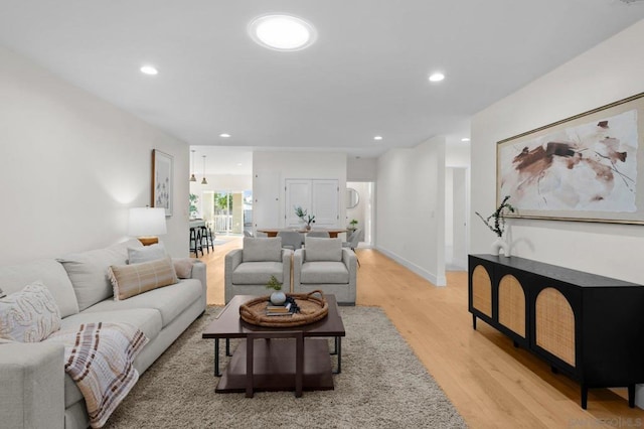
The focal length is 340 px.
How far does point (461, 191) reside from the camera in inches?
280

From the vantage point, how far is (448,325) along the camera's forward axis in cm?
364

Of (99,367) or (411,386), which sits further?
(411,386)

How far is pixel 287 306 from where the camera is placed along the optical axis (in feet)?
8.59

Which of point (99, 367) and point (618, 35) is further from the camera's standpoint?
point (618, 35)

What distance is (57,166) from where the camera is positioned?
3053mm

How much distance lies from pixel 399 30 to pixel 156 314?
2690 mm

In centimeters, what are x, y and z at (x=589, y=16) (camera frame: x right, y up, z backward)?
(164, 121, -206)

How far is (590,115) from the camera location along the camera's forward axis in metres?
2.50

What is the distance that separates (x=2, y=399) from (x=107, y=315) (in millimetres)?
1075

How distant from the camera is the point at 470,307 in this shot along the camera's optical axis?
3.55 metres

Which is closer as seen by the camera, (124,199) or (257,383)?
(257,383)

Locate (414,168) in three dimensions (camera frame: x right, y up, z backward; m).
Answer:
(1.80, 0.90, -6.61)

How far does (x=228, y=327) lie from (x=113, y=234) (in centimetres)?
251

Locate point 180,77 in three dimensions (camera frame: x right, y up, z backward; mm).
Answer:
(-1268, 1232, -3023)

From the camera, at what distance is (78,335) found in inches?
76.4

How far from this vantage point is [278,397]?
2.21 meters

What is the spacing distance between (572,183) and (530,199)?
48 cm

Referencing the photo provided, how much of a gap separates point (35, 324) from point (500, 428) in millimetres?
2742

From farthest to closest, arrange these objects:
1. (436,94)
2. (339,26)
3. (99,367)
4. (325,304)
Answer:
(436,94) > (325,304) > (339,26) > (99,367)

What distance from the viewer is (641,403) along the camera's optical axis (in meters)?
2.14

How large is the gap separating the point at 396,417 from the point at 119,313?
2.02m

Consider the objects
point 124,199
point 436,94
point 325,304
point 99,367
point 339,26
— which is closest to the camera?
point 99,367
